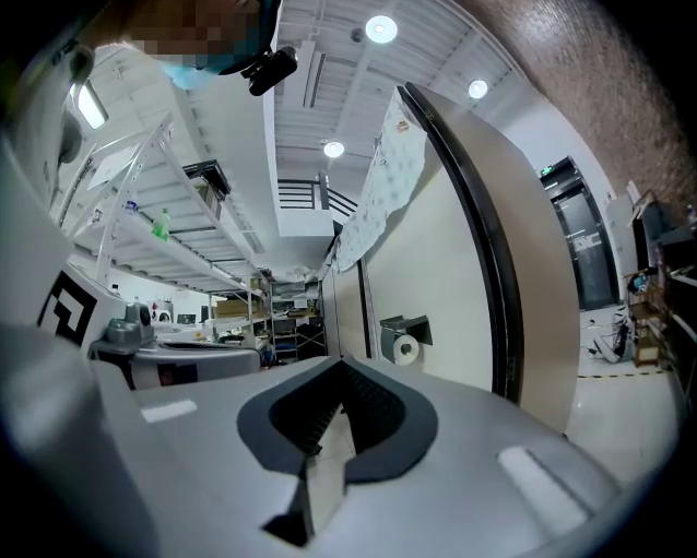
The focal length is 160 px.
What depth would a depth sensor at the camera report for the surface at (408, 298)? A rough figure will do.
=> 60 cm
Estimate the distance from the camera to the surface at (329, 311). A rough figure will do.
=> 235 cm
For this image, is the surface at (404, 308) less than 30 cm away from the camera? Write 1 for yes and 0 for no.
=> 0
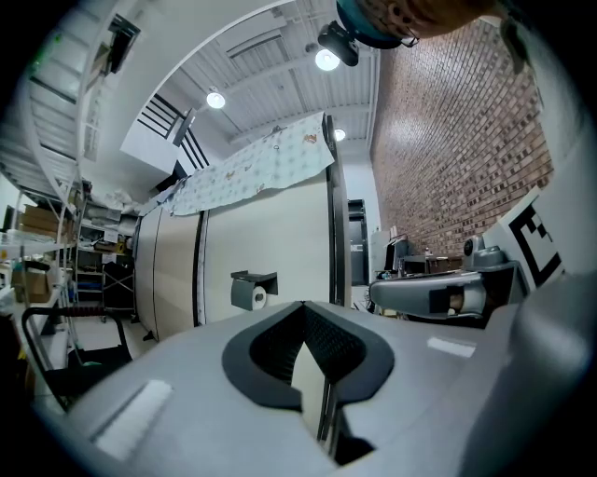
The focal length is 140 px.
What depth would a depth sensor at the camera report for the surface at (209, 122)? A rough figure will do.
=> 333 cm
Estimate the distance from the camera to the surface at (376, 174). A rough figure will do.
=> 473 cm
For this image, is the surface at (337, 215) less than 70 cm away from the camera? Write 1 for yes and 0 for no.
=> 1
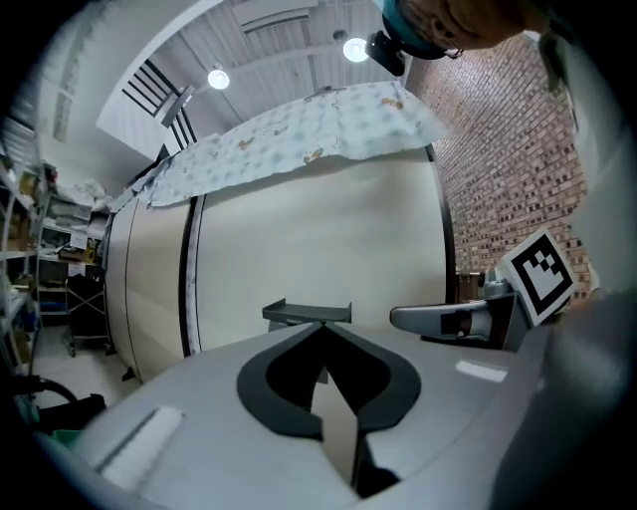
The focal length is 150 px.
What depth would a depth sensor at the camera report for the surface at (401, 218)? A rough figure will do.
=> 32 cm
Estimate the distance from the camera to the surface at (422, 224). A rough figure will do.
=> 31 cm
For this image, is the surface at (389, 148) less than 14 cm away from the camera? Write 1 for yes and 0 for no.
=> 0
